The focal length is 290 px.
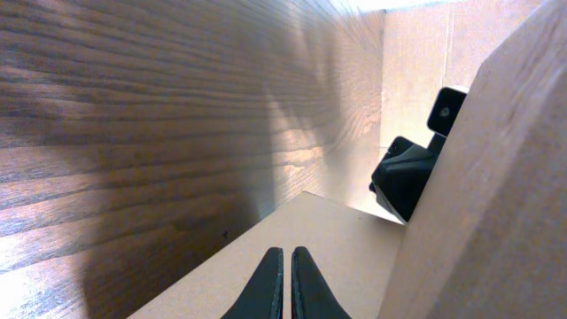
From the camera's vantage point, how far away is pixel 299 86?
1.145 ft

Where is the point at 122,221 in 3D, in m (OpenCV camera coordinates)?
(-0.086, 0.033, 0.152)

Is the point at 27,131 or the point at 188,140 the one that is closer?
the point at 27,131

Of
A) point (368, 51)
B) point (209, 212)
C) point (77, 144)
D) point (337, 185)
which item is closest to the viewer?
point (77, 144)

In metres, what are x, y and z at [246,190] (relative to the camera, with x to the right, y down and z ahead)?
(-0.035, 0.028, 0.259)

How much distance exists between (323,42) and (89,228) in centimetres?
38.2

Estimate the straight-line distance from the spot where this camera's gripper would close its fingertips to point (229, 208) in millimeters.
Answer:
149

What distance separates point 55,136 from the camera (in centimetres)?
12.1

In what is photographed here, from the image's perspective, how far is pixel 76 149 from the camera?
0.129 m

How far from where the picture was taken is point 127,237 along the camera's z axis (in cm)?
15.4

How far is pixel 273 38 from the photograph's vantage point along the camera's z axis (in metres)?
0.285

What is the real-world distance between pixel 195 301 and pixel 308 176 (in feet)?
0.888

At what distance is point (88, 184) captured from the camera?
0.441 ft

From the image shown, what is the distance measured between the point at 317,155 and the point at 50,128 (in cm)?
33.7

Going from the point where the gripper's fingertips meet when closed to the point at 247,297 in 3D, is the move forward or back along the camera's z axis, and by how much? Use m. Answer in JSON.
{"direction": "back", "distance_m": 0.033}

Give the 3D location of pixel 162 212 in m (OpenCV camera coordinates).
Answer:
(-0.075, 0.032, 0.175)

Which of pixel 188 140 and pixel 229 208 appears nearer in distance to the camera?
pixel 188 140

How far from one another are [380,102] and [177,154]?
2.714ft

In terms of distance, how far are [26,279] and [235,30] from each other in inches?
7.89

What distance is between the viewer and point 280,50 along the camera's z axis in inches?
11.83

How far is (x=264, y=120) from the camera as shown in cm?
28.0

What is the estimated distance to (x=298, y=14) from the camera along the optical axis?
0.336 metres

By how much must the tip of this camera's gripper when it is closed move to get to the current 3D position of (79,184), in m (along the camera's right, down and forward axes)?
(-0.094, -0.022, 0.036)

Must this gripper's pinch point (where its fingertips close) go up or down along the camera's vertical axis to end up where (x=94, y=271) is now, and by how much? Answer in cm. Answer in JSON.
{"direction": "down", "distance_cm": 2.1}

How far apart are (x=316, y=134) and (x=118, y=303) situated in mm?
319

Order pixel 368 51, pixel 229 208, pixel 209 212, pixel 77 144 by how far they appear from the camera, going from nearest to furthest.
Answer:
pixel 77 144 < pixel 209 212 < pixel 229 208 < pixel 368 51

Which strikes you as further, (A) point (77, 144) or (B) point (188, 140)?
(B) point (188, 140)
